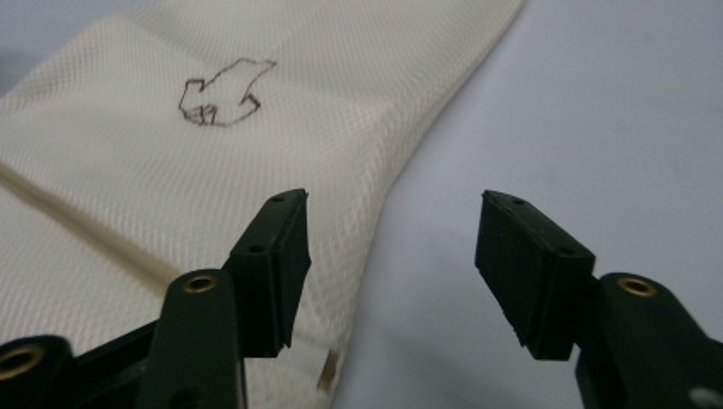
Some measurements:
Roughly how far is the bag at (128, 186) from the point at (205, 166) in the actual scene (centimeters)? Around 4.1 cm
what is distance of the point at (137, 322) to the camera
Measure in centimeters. Around 15.2 cm
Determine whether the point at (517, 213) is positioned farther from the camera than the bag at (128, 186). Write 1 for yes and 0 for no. 0
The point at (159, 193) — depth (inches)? Around 7.6 in
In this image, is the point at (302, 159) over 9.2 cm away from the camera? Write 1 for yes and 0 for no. 1
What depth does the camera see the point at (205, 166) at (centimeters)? Around 20.2 cm
